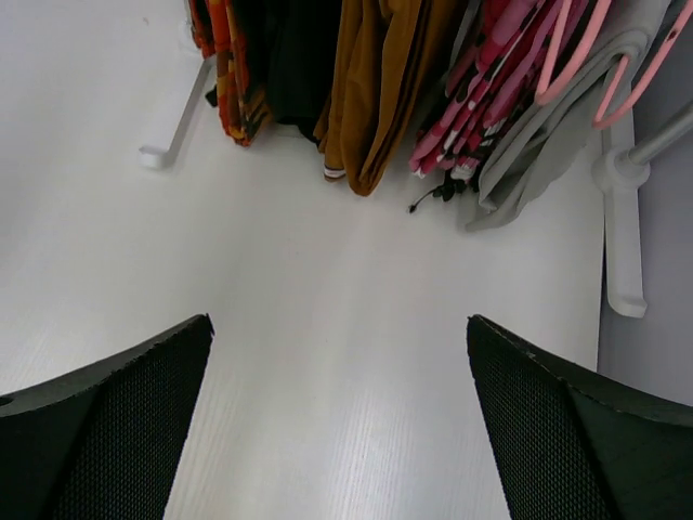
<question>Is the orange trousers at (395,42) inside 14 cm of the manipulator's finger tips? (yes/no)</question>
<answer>no</answer>
